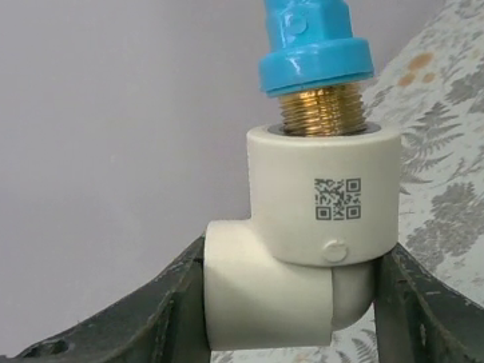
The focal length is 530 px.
Input: Across, is the stubby white cylindrical fitting at pixel 322,191 bigger than 4.5 cm? Return a boolean.
Output: False
Input: What width must the gripper clear to close on the white elbow fitting at pixel 288,271? Measure in cm. Use a full sentence.
Output: A grasp on the white elbow fitting at pixel 288,271 requires a jaw opening of about 4.6 cm.
